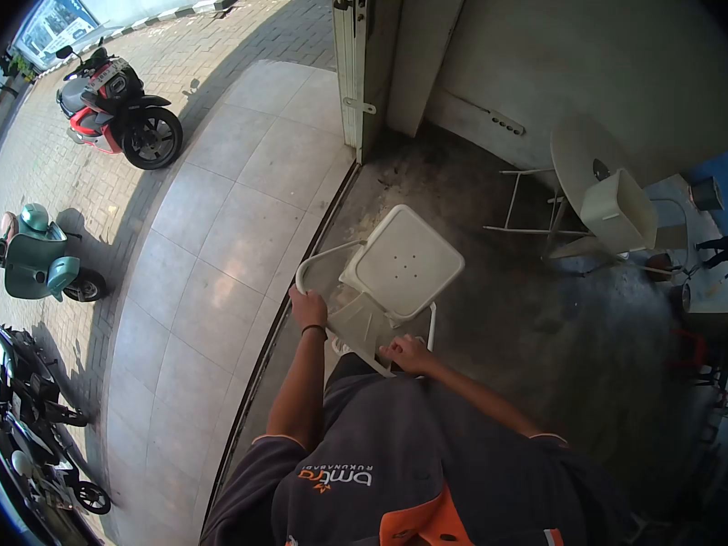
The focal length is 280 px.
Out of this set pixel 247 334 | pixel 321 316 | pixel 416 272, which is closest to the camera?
pixel 321 316

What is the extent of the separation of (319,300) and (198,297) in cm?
124.3

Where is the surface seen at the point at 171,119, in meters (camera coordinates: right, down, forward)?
(-1.325, -1.057, 1.375)

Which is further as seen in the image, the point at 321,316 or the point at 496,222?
the point at 496,222

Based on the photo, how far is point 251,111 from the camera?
1.554m

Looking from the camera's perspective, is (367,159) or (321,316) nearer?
(321,316)

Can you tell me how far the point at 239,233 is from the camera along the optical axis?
1478 millimetres

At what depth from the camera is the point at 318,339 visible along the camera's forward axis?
527 millimetres

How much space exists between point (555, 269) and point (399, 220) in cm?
115.2

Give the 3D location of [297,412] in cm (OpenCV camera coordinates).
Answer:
(-10.9, 22.5, 40.8)

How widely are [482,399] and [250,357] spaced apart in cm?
130.4

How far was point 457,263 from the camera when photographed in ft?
3.391

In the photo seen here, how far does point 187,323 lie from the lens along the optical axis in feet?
4.657

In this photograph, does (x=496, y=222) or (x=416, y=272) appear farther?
(x=496, y=222)

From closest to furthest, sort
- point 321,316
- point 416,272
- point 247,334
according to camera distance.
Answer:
point 321,316, point 416,272, point 247,334

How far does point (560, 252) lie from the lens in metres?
1.333

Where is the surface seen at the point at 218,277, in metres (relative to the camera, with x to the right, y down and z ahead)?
(-0.824, 0.025, 1.445)

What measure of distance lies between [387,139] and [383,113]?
16.6cm

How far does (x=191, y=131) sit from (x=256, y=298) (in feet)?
4.507

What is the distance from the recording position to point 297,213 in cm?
147.8

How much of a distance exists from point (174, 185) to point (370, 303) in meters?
1.554

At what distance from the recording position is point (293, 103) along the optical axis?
1547 millimetres

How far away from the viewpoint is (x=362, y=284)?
101.7 cm
